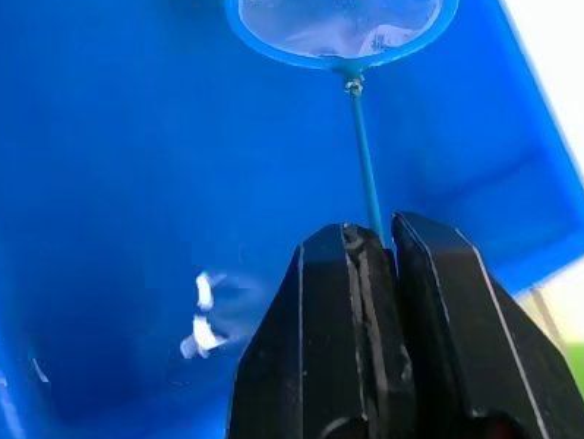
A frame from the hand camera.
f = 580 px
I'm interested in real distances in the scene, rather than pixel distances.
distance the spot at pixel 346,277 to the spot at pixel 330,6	13 cm.
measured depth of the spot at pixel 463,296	6 cm.
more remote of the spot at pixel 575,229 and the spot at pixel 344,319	The spot at pixel 575,229.
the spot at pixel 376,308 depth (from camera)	7 cm.
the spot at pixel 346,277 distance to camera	7 cm.
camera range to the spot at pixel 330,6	18 cm.
